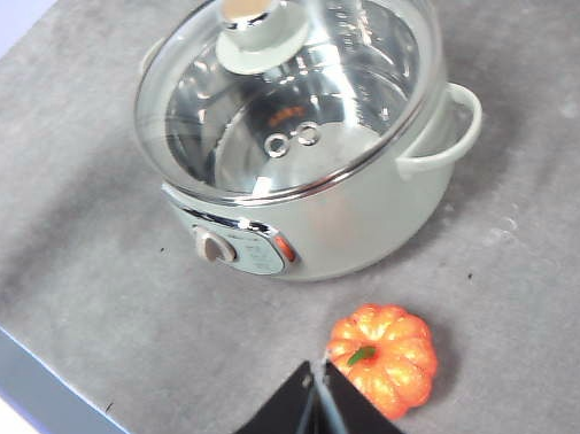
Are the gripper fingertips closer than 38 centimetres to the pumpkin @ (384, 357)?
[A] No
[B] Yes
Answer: B
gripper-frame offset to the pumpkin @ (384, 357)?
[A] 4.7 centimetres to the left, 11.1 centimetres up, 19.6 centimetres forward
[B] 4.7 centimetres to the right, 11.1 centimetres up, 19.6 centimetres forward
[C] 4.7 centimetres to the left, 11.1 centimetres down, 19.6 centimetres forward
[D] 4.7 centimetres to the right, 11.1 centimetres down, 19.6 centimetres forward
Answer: D
